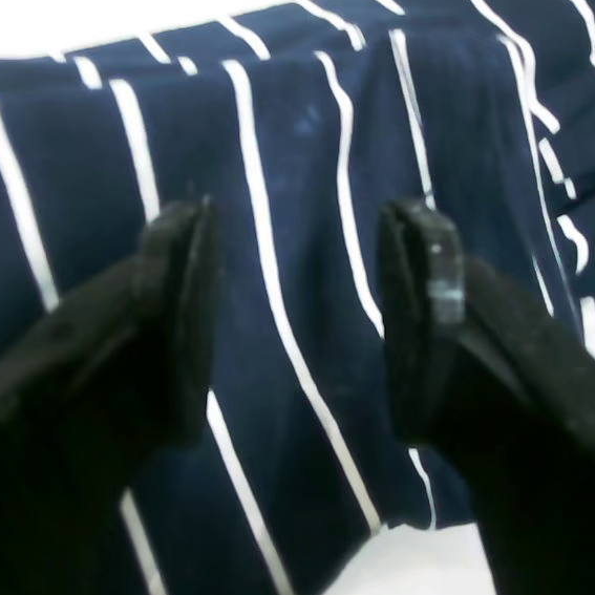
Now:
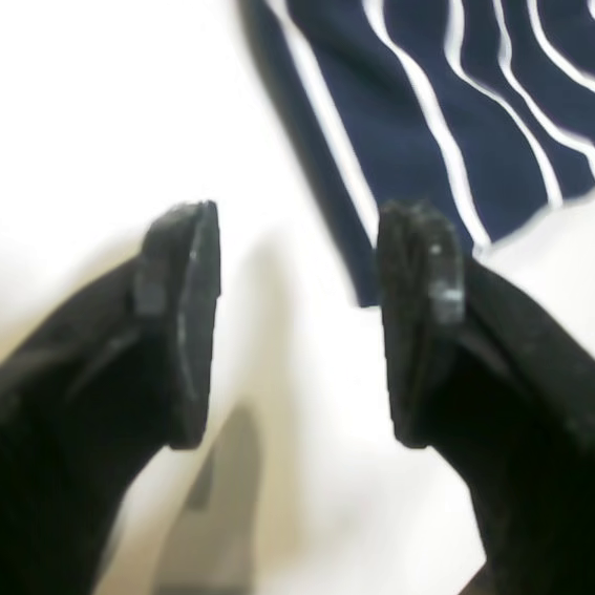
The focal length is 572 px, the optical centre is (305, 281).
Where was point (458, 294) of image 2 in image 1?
on the gripper
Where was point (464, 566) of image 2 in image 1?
out of view
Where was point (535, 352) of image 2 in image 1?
on the gripper
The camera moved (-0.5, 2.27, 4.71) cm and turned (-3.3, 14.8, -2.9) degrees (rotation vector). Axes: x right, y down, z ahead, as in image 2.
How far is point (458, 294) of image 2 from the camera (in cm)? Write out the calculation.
Match in image 1: it moves with the camera, so can't triangulate
Estimated depth ≈ 8.0 cm
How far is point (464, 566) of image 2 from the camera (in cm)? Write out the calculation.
Match in image 1: out of view, so can't triangulate
Estimated depth ≈ 18.2 cm
